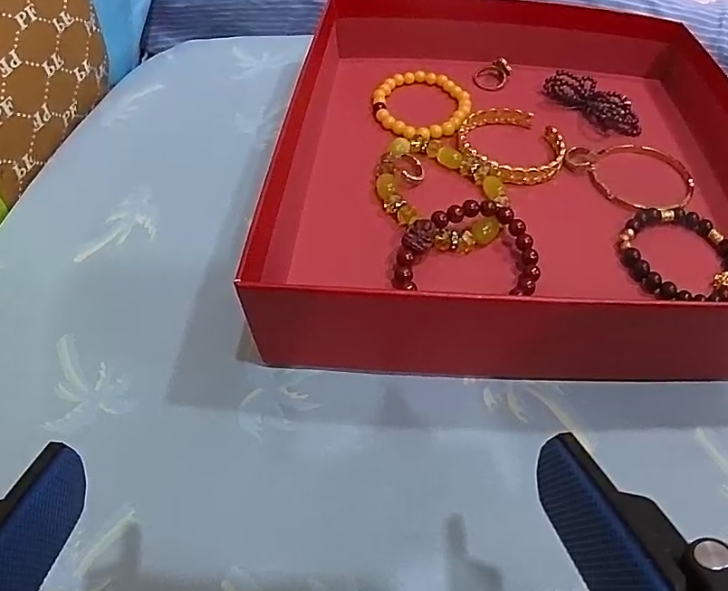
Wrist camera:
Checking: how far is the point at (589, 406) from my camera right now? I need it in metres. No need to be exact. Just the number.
0.19
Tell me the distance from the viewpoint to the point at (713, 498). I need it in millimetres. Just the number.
165
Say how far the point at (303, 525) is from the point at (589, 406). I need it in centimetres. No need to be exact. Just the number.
11
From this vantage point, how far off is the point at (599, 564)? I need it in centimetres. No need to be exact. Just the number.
8
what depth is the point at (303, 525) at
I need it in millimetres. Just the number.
171
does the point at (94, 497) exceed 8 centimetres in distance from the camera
Yep.
